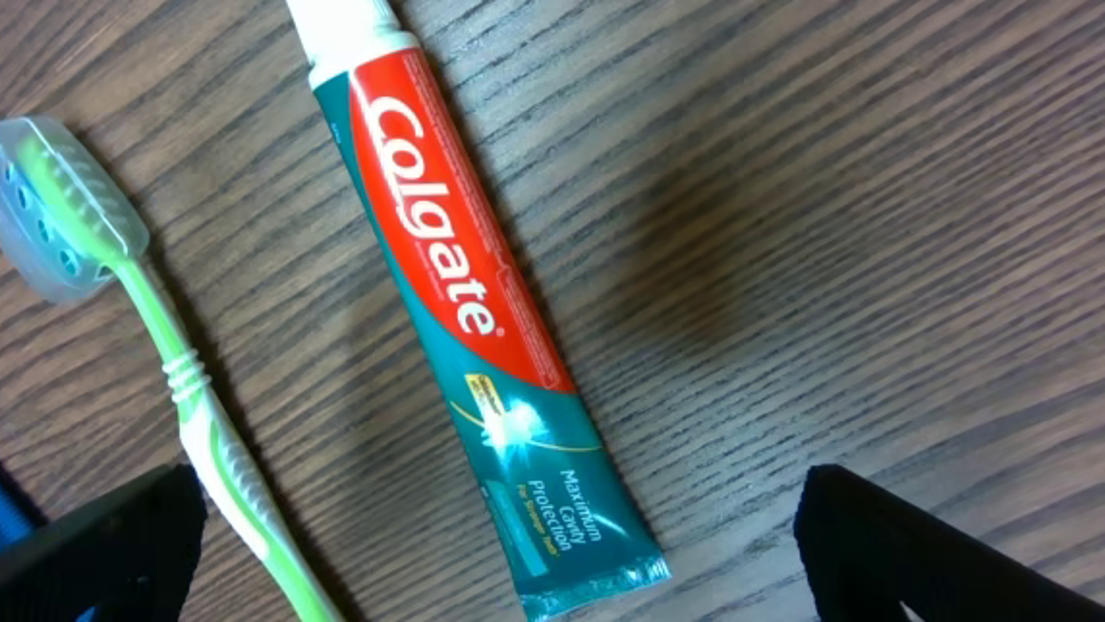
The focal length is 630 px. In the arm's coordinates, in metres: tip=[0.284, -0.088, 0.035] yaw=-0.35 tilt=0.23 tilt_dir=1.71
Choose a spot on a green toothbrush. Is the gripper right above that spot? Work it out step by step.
Green toothbrush: at (53, 186)
Going straight down, the gripper lands at: (507, 415)
Offset right in the image ≈ -0.095 m
Offset up in the image ≈ 0.043 m
Image right, in the arm's axes = (cos(yaw), sin(yaw)) = (cos(-0.35), sin(-0.35)) = (0.939, -0.343)
Image up, in the arm's axes = (-sin(yaw), cos(yaw)) = (0.343, 0.939)
Move = offset right × image right + offset up × image up = -0.095 × (0.939, -0.343) + 0.043 × (0.343, 0.939) = (-0.074, 0.073) m
Target = tip + move = (0.284, -0.088) + (-0.074, 0.073) = (0.210, -0.015) m
Distance to move = √((-0.074)² + 0.073²) = 0.104 m
Lined up (within 0.02 m)? 0.104 ≥ 0.02, so no
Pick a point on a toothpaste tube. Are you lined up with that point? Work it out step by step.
Toothpaste tube: at (584, 555)
Going straight down, the gripper lands at: (507, 415)
Offset right in the image ≈ 0.017 m
Offset up in the image ≈ -0.034 m
Image right, in the arm's axes = (cos(yaw), sin(yaw)) = (cos(-0.35), sin(-0.35)) = (0.939, -0.343)
Image up, in the arm's axes = (-sin(yaw), cos(yaw)) = (0.343, 0.939)
Move = offset right × image right + offset up × image up = 0.017 × (0.939, -0.343) + (-0.034) × (0.343, 0.939) = (0.004, -0.038) m
Target = tip + move = (0.284, -0.088) + (0.004, -0.038) = (0.288, -0.126) m
Distance to move = √(0.004² + (-0.038)²) = 0.038 m
Lined up (within 0.02 m)? 0.038 ≥ 0.02, so no
